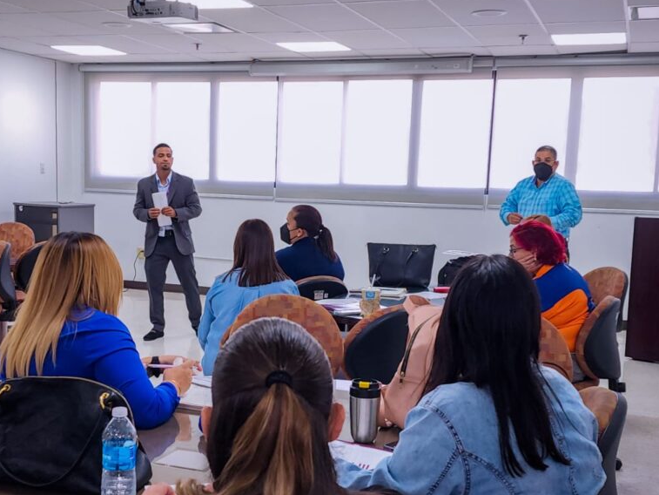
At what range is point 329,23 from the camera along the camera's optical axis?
7.48m

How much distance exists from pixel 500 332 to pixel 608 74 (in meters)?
8.20

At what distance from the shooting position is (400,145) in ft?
33.0

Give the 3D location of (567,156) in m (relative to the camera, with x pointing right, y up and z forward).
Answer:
(2.52, 0.96, 9.46)

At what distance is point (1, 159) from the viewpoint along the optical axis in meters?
9.94

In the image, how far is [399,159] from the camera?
10.1 meters

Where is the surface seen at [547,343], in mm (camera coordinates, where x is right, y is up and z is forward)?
(707, -316, 2847)

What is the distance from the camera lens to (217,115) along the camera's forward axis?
1065 centimetres

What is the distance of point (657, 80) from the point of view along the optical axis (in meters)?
9.15

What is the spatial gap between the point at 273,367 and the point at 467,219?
8.68 m

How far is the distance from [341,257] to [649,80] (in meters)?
3.72

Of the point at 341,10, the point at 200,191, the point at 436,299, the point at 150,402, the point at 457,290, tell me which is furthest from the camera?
the point at 200,191

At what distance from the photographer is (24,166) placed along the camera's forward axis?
34.1 feet

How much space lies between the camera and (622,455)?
16.1 ft

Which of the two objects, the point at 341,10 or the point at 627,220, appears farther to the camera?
the point at 627,220

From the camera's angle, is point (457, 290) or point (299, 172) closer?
point (457, 290)

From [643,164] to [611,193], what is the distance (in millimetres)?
427

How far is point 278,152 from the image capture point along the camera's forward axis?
10.5m

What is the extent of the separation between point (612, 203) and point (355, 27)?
3.52 m

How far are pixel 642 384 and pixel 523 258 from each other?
10.1 ft

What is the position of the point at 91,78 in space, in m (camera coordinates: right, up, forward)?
(-3.09, 2.19, 11.15)

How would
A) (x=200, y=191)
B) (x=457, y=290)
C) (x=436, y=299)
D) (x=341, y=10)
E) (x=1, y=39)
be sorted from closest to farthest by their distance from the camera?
1. (x=457, y=290)
2. (x=436, y=299)
3. (x=341, y=10)
4. (x=1, y=39)
5. (x=200, y=191)

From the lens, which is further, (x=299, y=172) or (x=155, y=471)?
(x=299, y=172)
